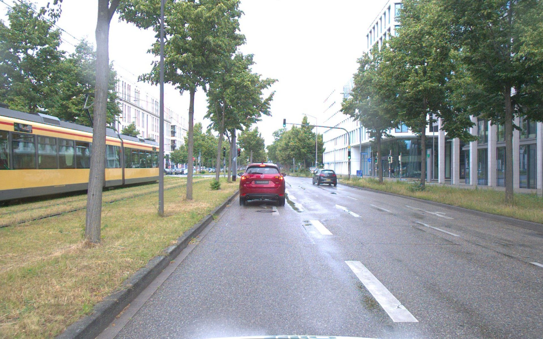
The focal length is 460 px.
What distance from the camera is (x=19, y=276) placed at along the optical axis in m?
5.56

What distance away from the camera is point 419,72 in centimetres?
2545

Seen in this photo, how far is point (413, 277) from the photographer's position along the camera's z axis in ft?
21.1

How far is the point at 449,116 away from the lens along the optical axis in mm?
26771

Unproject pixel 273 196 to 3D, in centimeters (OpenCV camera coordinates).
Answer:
(-11, 108, 1727)

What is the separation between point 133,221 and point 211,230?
6.83 ft

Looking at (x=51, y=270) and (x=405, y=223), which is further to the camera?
(x=405, y=223)

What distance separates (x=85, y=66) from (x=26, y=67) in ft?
30.2

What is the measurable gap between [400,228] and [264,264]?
18.7 feet

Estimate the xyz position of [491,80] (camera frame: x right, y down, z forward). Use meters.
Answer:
(8.35, -3.18, 17.67)

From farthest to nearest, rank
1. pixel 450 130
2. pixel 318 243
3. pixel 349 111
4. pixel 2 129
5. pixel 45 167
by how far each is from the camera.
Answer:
pixel 349 111 > pixel 450 130 > pixel 45 167 > pixel 2 129 > pixel 318 243

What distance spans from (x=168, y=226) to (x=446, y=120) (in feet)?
72.7

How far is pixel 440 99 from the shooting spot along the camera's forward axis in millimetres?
27403

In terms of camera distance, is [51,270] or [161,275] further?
[161,275]

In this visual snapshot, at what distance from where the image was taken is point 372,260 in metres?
7.60

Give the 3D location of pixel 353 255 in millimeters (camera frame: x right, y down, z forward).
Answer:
(1358, 1480, 7965)

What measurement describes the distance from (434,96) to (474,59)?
353 inches

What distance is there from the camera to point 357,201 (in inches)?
815

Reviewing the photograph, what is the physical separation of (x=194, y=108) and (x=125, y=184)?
43.3 ft

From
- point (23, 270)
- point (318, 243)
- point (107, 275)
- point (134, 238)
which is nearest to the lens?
point (107, 275)

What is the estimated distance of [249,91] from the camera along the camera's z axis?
2568cm

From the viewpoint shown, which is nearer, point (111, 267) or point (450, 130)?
point (111, 267)

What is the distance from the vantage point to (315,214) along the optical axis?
14959mm
